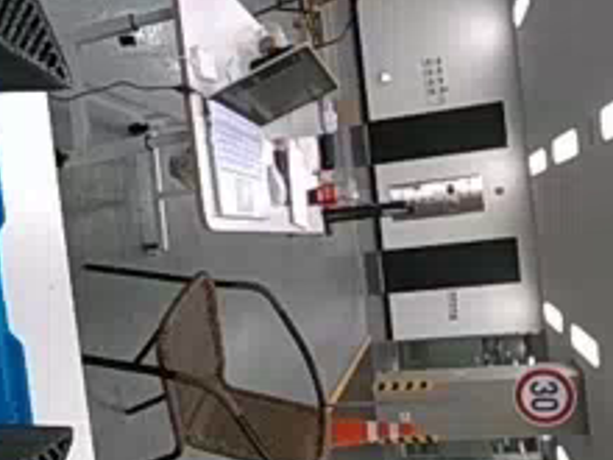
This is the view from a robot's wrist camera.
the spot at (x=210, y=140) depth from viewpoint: 4 ft
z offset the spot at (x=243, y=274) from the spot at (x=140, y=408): 5 ft
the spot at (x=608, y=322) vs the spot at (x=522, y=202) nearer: The spot at (x=608, y=322)
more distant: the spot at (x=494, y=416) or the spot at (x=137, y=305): The spot at (x=494, y=416)
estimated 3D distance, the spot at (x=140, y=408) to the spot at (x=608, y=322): 18 ft
